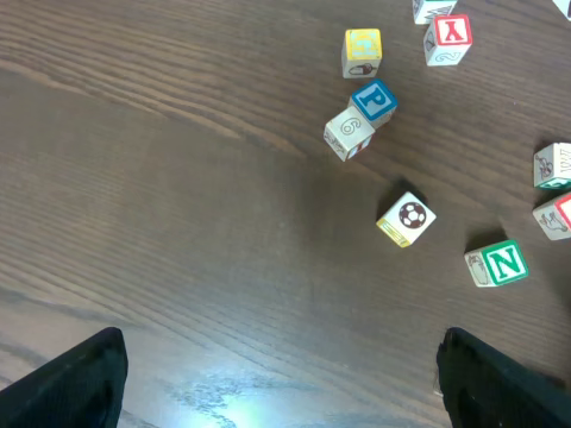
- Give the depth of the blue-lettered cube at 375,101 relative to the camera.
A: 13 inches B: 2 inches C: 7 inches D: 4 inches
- A
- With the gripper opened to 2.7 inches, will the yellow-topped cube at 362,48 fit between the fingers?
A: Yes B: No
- A
